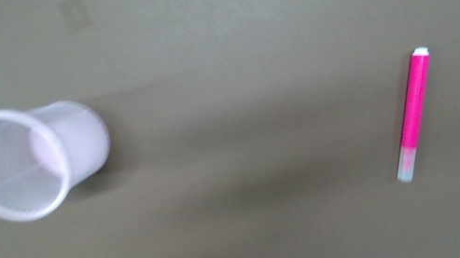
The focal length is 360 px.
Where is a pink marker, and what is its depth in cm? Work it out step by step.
Pixel: (420, 60)
Edges: (404, 180), (421, 47)
Span in pixels = sqrt((421 - 404)**2 + (180 - 47)**2) = 134 px
True span ~ 13.3 cm
Depth = focal length * true span / span in pixels = 360 * 13.3 / 134 = 35.7 cm
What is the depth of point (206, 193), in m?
0.392
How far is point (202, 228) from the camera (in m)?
0.405
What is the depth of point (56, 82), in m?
0.356
